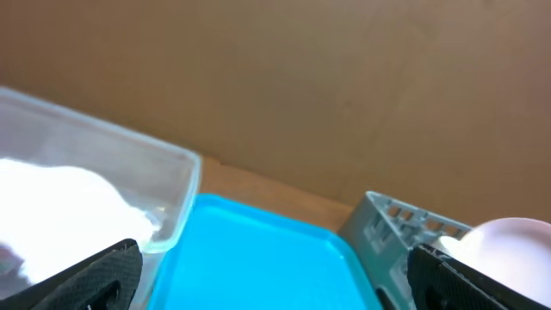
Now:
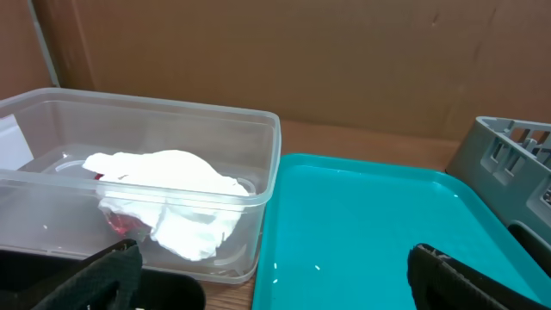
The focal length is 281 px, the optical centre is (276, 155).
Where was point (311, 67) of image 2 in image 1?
[241, 114]
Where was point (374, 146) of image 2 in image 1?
[283, 199]
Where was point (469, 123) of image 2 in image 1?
[361, 195]
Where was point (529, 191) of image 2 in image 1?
[392, 261]
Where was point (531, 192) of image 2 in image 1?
[394, 262]
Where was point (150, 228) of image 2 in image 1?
[21, 261]
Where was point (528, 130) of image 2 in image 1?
[400, 209]
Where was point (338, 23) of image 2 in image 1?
[273, 84]
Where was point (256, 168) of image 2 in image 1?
[167, 203]
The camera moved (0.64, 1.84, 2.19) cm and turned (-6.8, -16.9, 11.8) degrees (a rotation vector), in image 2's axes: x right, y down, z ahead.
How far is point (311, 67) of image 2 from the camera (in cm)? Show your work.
Same point in image 1: (241, 114)
Lens distortion: small
Corrected for the turn = (241, 114) rotated by (6.8, 16.9, -11.8) degrees = (313, 79)
Disparity in y = 79 - 67 = 12 px
Pixels from centre = 79 - 155 = -76 px
Depth = (focal length * move down - pixels from centre * move ahead) / disparity = (281 * 1.84 - (-76) * 2.19) / 12 = (517.04 - (-166.44)) / 12 = 683.48 / 12 = 57.0 cm
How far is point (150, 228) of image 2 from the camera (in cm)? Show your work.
Same point in image 1: (21, 261)
Lens distortion: small
Corrected for the turn = (21, 261) rotated by (6.8, 16.9, -11.8) degrees = (166, 242)
Disparity in x = 166 - 150 = 16 px
Pixels from centre = 166 - 276 = -110 px
Depth = (focal length * move right - pixels from centre * move ahead) / disparity = (281 * 0.64 - (-110) * 2.19) / 16 = (179.84 - (-240.9)) / 16 = 420.74 / 16 = 26.3 cm
